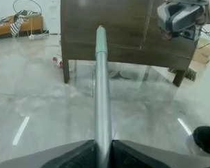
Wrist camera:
Q: please estimate depth for the point at (47, 76)
I need it in mm. Roughly is fine. Leave out the unit.
A: 568
Q: What is the distance between the camera and the point at (80, 58), in mm? Roughly is fine. Leave out the unit.
A: 484
Q: For this image, determine the depth of the point at (10, 126). I need it in mm. Roughly is fine. Leave out the unit.
A: 256
Q: Report the depth value at the point at (89, 47). I need it in mm. Roughly is fine. Leave out the unit.
A: 466
Q: Which is at less depth: the point at (42, 16) or the point at (171, 80)?
A: point at (171, 80)
Q: How far is it from the point at (80, 58) over to the point at (10, 126), in mm? Roughly is fine. Leave out the unit.
A: 404
